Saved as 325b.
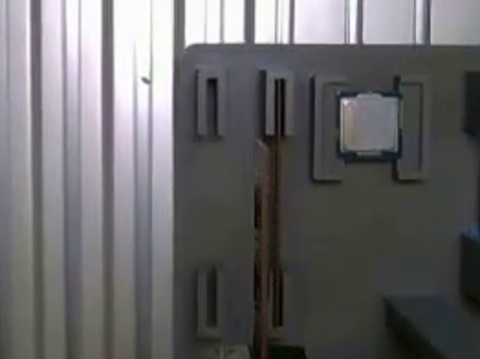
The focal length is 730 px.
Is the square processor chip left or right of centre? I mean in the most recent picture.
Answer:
right
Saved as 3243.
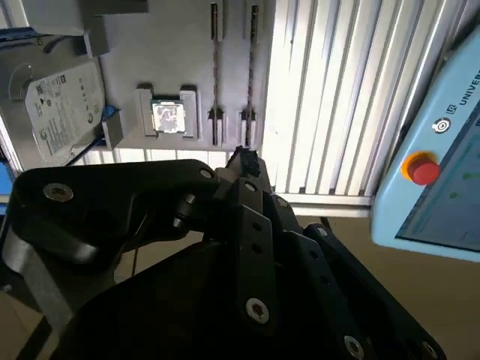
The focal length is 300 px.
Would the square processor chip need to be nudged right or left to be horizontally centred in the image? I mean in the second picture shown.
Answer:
right
